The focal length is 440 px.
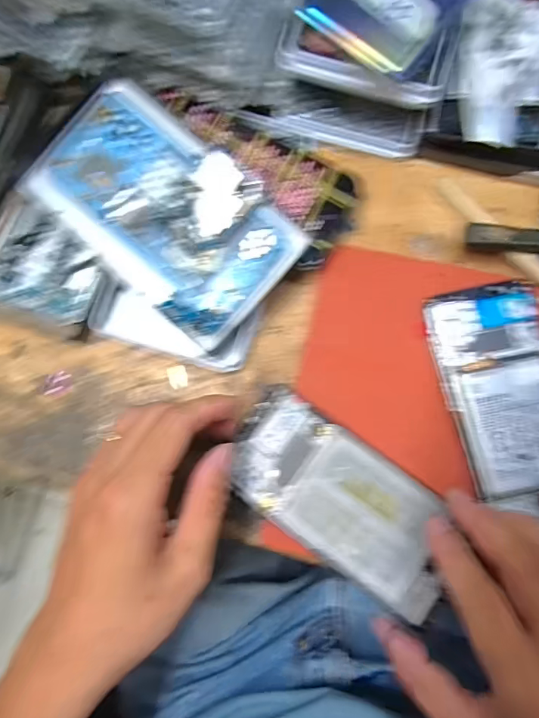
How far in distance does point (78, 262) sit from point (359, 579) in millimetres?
268

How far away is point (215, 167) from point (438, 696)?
1.034 feet

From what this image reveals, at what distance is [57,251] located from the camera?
11.58 inches

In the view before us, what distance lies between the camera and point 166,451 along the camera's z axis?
0.705 feet

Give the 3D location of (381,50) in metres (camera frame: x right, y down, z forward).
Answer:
(0.065, -0.179, 0.257)

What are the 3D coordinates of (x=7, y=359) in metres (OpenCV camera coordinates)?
(-0.179, 0.000, 0.301)

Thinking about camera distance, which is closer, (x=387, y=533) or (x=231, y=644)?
(x=387, y=533)

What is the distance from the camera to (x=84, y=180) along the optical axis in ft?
0.95

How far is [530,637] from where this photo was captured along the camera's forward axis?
0.20 metres

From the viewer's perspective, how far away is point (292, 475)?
27.3 cm

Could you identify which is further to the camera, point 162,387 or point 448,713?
point 162,387

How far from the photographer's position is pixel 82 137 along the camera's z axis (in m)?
0.29

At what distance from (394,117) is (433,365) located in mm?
177

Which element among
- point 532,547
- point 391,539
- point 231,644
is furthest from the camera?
point 231,644

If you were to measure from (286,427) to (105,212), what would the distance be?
0.602ft

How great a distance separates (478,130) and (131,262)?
242 mm

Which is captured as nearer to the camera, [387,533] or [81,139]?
[387,533]

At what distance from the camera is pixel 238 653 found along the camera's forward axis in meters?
0.38

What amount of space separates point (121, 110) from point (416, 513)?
0.32m

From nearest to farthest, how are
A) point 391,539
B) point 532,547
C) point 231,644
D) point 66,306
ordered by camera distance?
point 532,547 → point 391,539 → point 66,306 → point 231,644

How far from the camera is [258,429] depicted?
279mm

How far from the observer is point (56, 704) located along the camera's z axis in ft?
0.64

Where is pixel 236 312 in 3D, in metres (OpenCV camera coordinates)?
(-0.020, -0.029, 0.276)
